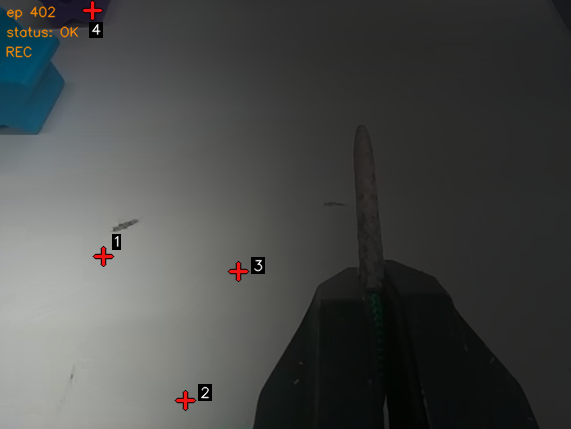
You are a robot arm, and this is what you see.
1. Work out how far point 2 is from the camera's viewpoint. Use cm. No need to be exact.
12 centimetres.
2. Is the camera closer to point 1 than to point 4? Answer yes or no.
Yes.
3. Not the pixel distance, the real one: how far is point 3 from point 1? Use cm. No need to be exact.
4 centimetres.
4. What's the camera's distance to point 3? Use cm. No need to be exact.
14 centimetres.
